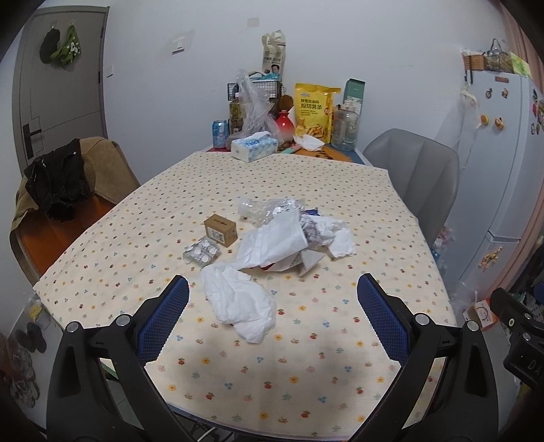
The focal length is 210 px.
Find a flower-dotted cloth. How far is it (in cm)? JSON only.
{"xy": [322, 370], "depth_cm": 16.0}
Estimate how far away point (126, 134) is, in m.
1.273
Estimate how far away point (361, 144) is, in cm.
105.8
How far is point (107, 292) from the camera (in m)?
0.212
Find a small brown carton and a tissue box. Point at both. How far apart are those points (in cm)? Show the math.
Small brown carton: pixel (220, 229), depth ≈ 30.0 cm
Tissue box: pixel (257, 146), depth ≈ 63.8 cm
Offset in the image plane ≈ 24.5 cm
Depth offset = 63.8 − 30.0 = 33.8 cm
Straight-line distance = √(offset in the image plane² + depth offset²) = √(24.5² + 33.8²) = 41.7 cm
